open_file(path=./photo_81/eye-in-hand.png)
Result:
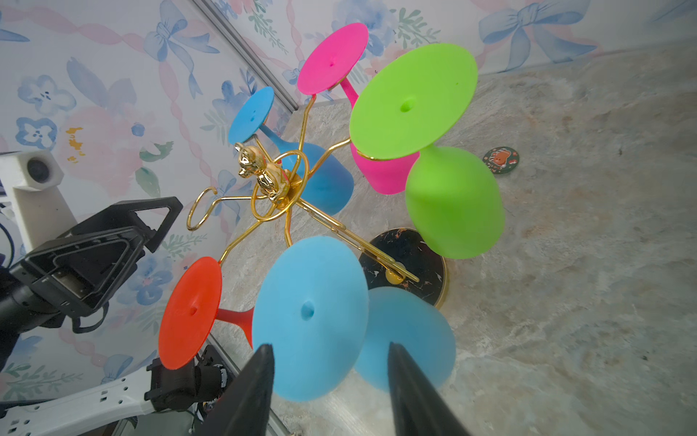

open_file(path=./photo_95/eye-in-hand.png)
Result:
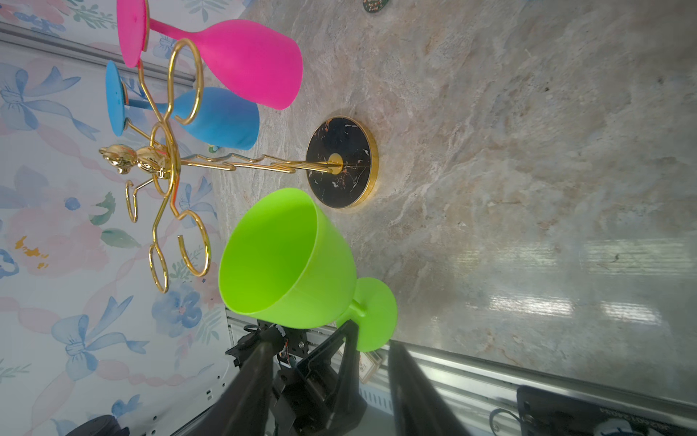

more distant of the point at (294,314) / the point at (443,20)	the point at (443,20)
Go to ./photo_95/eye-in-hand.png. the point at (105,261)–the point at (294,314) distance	72.9 cm
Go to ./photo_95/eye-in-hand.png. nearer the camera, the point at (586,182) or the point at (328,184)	the point at (586,182)
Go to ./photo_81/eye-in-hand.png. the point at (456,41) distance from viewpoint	47.8 cm
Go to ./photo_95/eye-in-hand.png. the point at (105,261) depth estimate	63.0 cm
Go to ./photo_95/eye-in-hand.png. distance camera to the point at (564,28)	25.8 cm
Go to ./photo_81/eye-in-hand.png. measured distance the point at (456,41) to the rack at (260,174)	50.1 cm
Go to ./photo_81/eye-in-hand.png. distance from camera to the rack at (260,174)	20.2 cm
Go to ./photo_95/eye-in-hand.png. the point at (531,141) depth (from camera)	28.6 cm
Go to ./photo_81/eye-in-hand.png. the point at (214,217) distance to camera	78.7 cm
